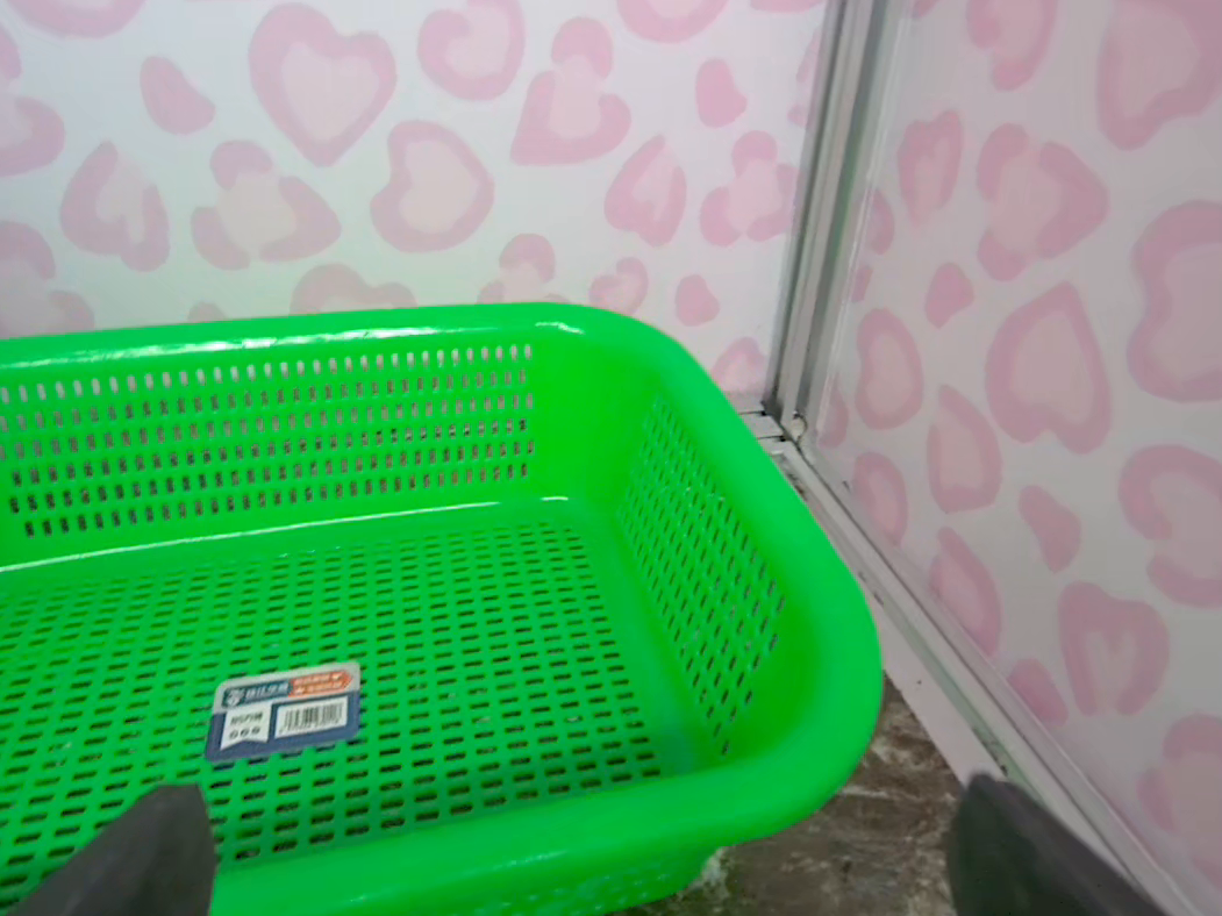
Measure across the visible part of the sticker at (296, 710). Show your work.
True span ≈ 5.5 cm
Endpoints: (210, 723), (359, 701)
Span in pixels = sqrt((359 - 210)^2 + (723 - 701)^2) = 151 px
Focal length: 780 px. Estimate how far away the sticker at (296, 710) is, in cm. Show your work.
Depth = focal length * true span / span in pixels = 780 * 5.5 / 151 = 28.4 cm
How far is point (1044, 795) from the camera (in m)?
0.321
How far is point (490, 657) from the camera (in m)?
0.331
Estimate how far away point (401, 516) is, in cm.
39.9
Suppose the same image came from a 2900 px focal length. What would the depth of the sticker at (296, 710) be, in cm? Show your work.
Depth = focal length * true span / span in pixels = 2900 * 5.5 / 151 = 105.6 cm
